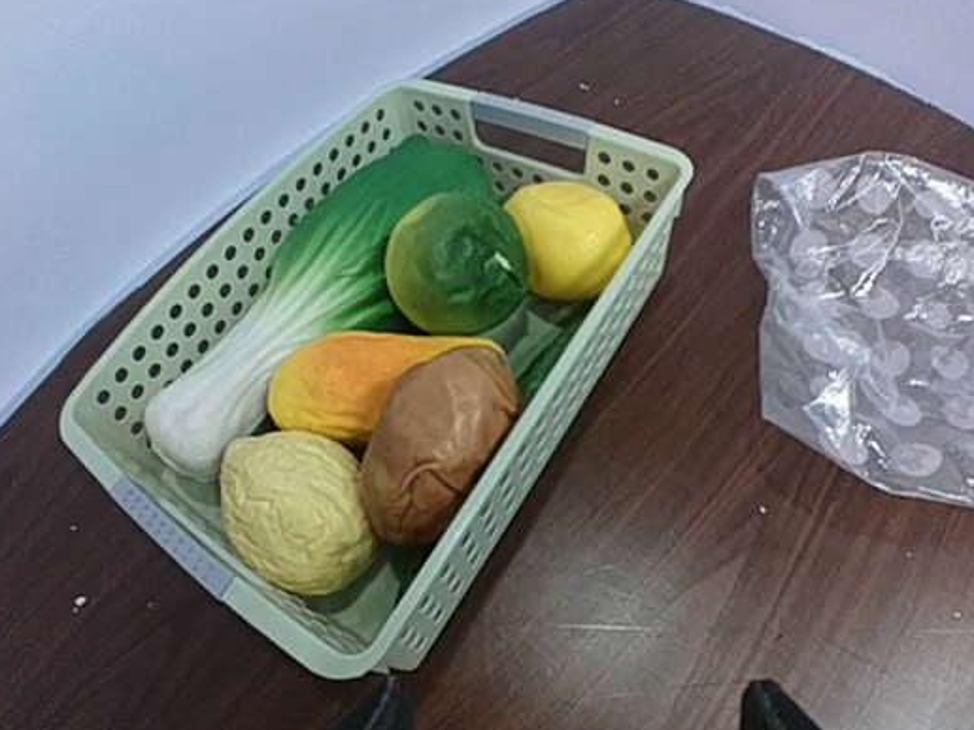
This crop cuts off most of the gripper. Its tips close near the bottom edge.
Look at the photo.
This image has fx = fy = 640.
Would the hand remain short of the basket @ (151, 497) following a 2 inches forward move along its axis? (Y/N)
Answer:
Y
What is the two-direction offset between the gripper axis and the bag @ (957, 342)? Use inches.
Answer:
right 8.7 inches and down 0.9 inches
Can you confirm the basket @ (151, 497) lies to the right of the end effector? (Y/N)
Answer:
N
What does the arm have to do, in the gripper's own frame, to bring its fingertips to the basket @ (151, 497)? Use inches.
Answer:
left 7.1 inches, down 2.0 inches and forward 4.9 inches
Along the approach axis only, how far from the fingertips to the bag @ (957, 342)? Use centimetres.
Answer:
24.0 centimetres
